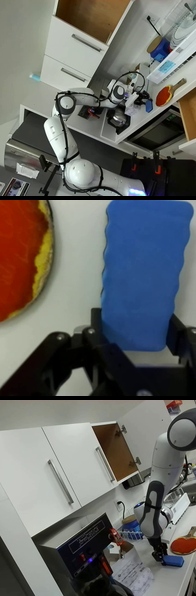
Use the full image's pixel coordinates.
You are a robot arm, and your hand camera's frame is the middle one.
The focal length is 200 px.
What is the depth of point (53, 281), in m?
0.158
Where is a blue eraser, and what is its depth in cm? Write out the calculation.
Position in the image: (143, 273)
Endpoints: (103, 271), (179, 277)
Size in the image = √((179 − 103)² + (277 − 271)²) = 76 px
Physical size ≈ 5.2 cm
Depth = focal length × physical size / size in the image = 200 × 5.2 / 76 = 13.7 cm
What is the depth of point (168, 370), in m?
0.093
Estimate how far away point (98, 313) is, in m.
0.152
